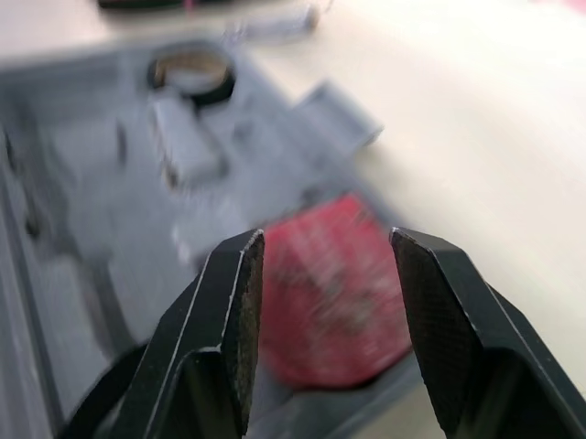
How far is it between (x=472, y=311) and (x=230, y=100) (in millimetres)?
165

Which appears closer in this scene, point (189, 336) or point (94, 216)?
point (189, 336)

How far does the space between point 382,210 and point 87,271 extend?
112 millimetres

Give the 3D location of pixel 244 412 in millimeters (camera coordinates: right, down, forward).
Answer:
(-9, 37, 70)

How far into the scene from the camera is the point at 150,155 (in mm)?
164

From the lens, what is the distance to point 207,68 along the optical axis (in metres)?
0.201

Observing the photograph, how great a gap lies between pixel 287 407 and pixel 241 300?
0.049 metres

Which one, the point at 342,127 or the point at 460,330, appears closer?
the point at 460,330

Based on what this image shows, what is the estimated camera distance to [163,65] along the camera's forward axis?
0.193m

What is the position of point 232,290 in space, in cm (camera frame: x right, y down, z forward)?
(-1.1, 1.3, 6.7)

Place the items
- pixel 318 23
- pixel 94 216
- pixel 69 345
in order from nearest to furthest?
pixel 69 345, pixel 94 216, pixel 318 23

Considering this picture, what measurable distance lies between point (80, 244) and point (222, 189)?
5.7cm

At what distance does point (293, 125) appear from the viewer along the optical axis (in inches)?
7.21

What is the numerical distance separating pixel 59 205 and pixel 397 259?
4.86 inches

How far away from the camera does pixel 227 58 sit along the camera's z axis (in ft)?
0.678

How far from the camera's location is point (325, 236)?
12.7cm

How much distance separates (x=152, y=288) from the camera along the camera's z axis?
12.5 centimetres

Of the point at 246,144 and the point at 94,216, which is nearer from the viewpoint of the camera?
the point at 94,216

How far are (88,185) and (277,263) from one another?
0.300 feet

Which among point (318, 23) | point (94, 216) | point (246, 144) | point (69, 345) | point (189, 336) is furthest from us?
point (318, 23)

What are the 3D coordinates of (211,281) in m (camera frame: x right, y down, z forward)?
(-0.016, 0.012, 0.071)

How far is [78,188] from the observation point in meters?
0.147

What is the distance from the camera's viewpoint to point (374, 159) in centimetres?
18.9
